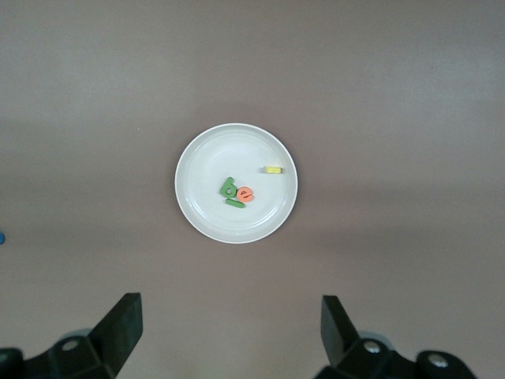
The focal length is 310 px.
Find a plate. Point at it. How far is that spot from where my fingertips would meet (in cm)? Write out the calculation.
Where the fingertips would meet: at (234, 302), depth ≈ 16.4 cm
Plate: at (237, 151), depth ≈ 49.8 cm
Forward = object depth − fingertip depth = 49.8 − 16.4 = 33.4 cm
Right of the fingertips ≈ -1.6 cm
Down from the fingertips ≈ -12.3 cm
Total distance = √(forward² + right² + down²) = √(33.4² + (-1.6)² + (-12.3)²) = 35.6 cm
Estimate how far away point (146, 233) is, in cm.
53.4
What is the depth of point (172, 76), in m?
0.479
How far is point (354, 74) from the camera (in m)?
0.480
